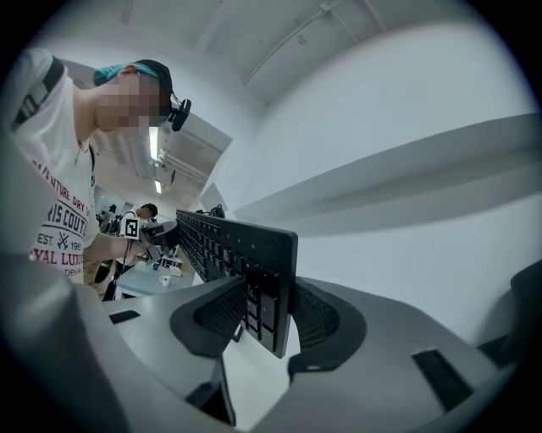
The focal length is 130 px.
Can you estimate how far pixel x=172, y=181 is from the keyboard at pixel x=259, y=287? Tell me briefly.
Around 473.7 cm, point to point.

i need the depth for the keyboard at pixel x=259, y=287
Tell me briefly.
Looks like 10.3 cm.

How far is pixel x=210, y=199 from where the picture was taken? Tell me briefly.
Roughly 89.4 cm.

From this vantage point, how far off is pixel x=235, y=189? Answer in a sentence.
The camera is 84.5 cm from pixel x=235, y=189.

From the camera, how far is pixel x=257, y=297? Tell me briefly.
About 10.5 cm from the camera.

